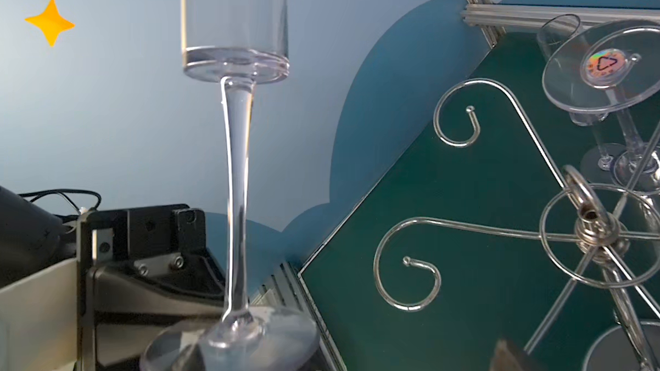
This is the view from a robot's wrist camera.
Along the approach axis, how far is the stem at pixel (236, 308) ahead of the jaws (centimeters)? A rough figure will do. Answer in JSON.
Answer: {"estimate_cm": 5}
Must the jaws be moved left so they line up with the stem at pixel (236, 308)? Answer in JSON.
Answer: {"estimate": true}
